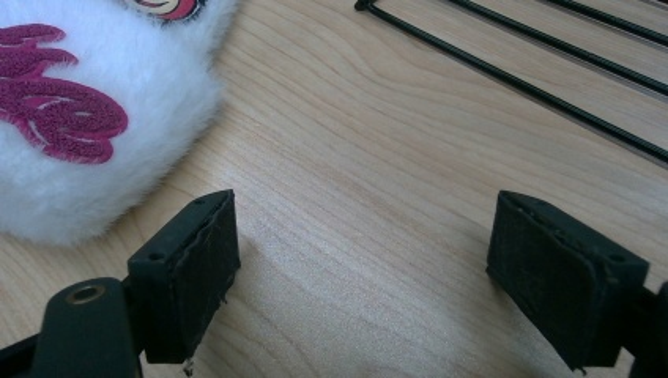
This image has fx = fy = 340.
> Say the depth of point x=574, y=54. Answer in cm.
14.7cm
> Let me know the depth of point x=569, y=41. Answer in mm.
150mm
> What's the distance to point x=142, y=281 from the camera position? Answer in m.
0.059m
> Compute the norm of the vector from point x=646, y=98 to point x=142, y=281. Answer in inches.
7.1in
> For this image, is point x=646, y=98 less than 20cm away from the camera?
Yes
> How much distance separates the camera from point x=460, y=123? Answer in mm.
128mm
